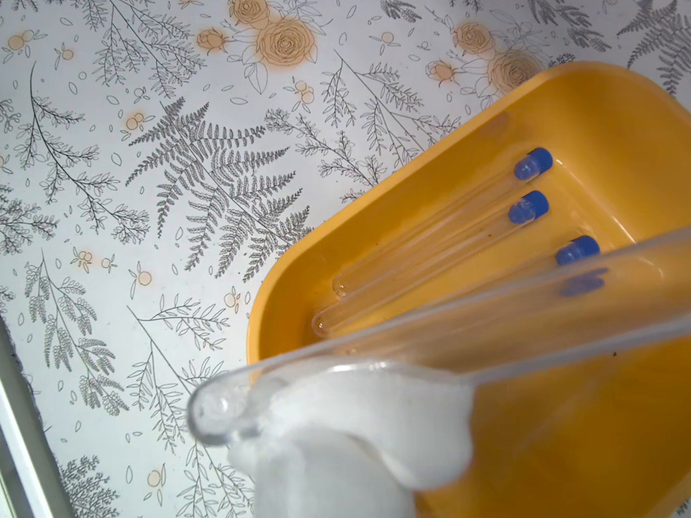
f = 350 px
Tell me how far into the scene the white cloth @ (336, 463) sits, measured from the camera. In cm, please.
6.6 cm.
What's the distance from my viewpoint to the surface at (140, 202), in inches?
8.8 in.
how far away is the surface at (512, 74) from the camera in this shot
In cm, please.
26.3 cm.
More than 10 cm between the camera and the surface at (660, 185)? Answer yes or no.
Yes.
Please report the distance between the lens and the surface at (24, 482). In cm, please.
18.8 cm.
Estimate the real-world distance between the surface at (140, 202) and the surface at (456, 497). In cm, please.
25.4 cm.
